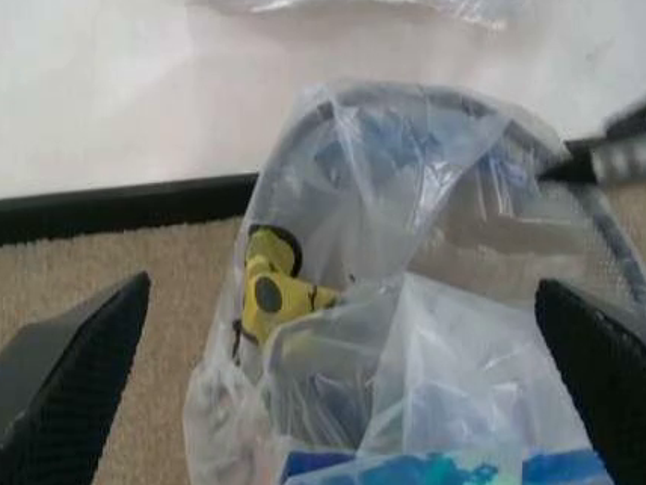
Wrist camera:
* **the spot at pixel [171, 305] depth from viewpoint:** 54 centimeters
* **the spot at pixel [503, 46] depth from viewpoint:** 57 centimeters
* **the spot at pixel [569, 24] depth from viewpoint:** 58 centimeters
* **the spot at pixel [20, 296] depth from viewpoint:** 51 centimeters
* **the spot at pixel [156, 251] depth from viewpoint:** 57 centimeters
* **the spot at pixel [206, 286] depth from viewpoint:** 56 centimeters
